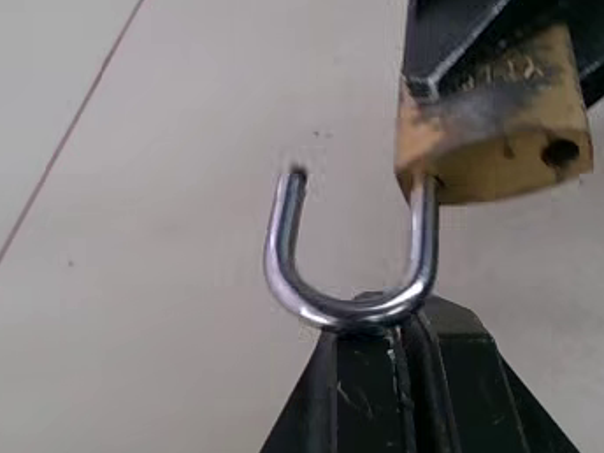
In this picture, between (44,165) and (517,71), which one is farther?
(44,165)

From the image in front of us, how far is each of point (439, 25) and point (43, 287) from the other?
0.592 feet

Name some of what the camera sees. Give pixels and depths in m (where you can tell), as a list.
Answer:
- thin silver shackle (352, 276)
- brass padlock (494, 127): 0.088 m

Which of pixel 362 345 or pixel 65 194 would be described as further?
pixel 65 194

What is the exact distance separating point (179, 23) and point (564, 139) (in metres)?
0.284

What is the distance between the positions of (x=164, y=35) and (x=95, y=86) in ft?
0.149

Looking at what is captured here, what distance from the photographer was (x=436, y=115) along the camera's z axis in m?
0.094

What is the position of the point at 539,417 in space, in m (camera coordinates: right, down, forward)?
(0.024, 0.019, 0.068)

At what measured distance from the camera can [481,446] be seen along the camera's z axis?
62 mm

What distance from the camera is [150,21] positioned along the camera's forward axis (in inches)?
13.64

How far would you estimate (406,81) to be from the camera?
0.099 m

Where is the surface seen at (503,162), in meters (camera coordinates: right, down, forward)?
(0.026, -0.008, 0.091)

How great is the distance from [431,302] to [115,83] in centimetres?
25.9

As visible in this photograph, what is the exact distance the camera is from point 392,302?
8.0cm

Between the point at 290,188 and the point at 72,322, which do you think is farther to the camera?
the point at 72,322

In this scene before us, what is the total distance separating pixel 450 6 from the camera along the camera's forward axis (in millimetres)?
98

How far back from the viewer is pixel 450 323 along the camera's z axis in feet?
0.254

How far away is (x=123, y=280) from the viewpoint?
236 millimetres
